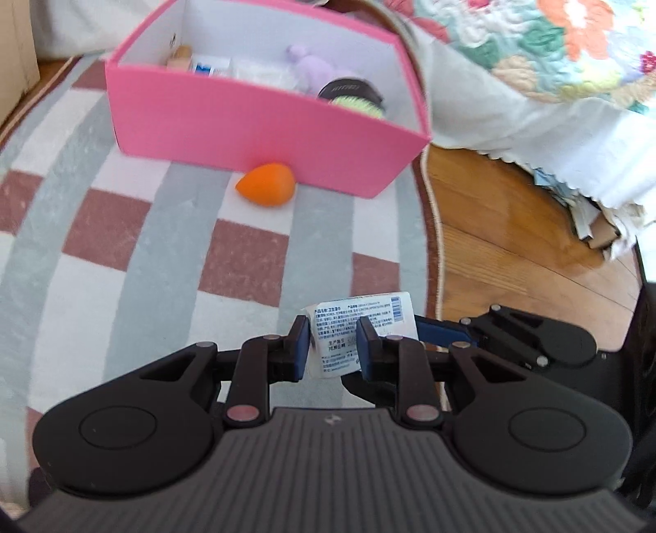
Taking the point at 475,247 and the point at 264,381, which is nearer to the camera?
the point at 264,381

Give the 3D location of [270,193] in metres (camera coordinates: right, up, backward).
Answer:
(-0.053, 0.054, -0.262)

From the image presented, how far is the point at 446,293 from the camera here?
0.336 meters

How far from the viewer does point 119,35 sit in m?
0.266

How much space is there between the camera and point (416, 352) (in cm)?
9.1

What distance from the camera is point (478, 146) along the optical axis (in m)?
0.445

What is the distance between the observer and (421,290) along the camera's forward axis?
31.7 cm

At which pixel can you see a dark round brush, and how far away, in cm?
[352, 96], 28.6 cm

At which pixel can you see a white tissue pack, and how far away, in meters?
(335, 331), 0.153 meters

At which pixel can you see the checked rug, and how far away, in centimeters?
(122, 246), 21.3 centimeters

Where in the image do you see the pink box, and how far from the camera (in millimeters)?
(262,123), 228 millimeters

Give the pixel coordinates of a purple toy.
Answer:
[307, 68]

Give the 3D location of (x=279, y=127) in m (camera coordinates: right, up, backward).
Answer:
(-0.042, 0.105, -0.234)

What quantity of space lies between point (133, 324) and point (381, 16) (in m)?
0.457

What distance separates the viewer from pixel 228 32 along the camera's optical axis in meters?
0.303

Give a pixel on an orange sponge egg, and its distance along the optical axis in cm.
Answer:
(266, 190), 25.9 cm

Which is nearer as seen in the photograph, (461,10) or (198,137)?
(198,137)

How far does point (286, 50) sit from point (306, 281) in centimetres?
30.8

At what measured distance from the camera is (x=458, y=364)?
8.2 cm

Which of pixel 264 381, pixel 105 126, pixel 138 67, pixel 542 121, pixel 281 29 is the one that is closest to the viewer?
pixel 264 381

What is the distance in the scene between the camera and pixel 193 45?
0.312m

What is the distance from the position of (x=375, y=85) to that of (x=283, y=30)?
14.5 cm

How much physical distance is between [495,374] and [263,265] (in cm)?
21.3
